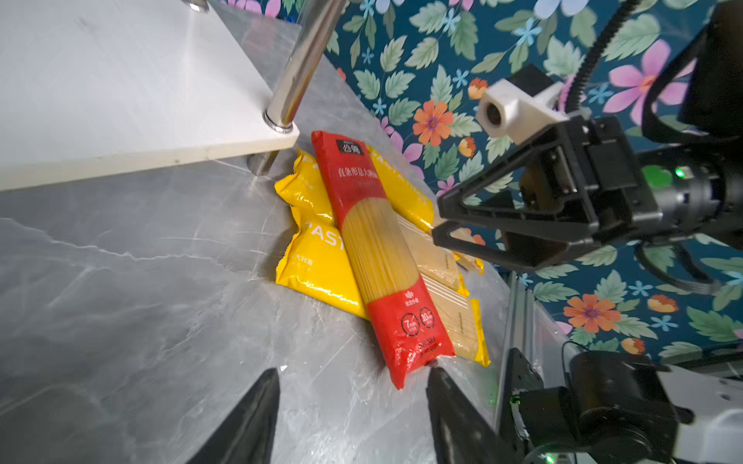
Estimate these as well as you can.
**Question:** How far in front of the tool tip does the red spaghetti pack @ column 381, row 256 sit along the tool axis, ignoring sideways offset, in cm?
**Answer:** about 18.2 centimetres

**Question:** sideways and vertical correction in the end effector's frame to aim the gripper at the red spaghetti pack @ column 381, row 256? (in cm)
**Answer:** 3.0 centimetres right, then 6.0 centimetres down

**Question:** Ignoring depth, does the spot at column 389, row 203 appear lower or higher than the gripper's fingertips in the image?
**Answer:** higher

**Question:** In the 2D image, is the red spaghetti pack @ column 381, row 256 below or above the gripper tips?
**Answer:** above

